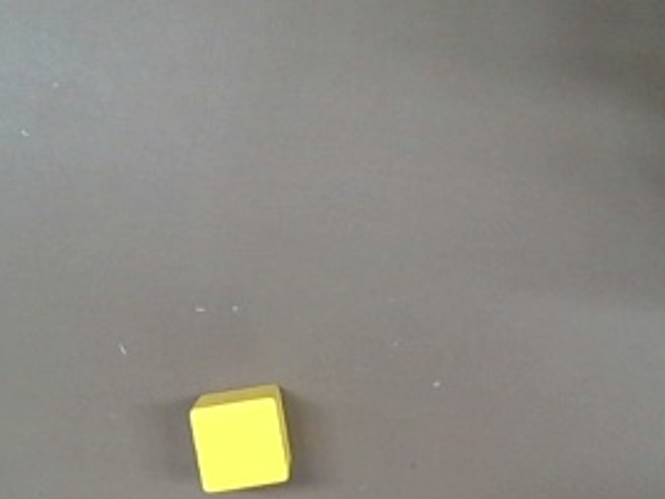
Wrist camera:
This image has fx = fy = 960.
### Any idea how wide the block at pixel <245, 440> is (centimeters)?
5.5 centimeters.

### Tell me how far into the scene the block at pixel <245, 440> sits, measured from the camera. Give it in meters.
0.543 meters.

